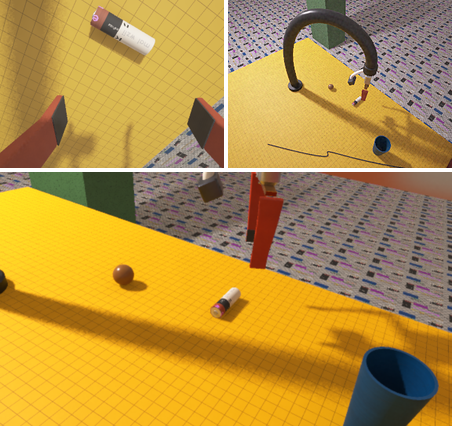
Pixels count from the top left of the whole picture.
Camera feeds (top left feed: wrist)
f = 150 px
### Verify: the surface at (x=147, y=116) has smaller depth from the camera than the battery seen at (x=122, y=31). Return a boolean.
False

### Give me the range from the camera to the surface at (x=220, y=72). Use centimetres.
Maybe 20.2 centimetres.

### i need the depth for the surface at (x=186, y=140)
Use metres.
The camera is 1.220 metres from the surface at (x=186, y=140).

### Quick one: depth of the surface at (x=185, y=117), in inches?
Its depth is about 9.4 inches.

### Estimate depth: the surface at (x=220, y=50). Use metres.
Estimated at 0.188 metres.

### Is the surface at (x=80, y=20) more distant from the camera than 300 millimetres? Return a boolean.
False

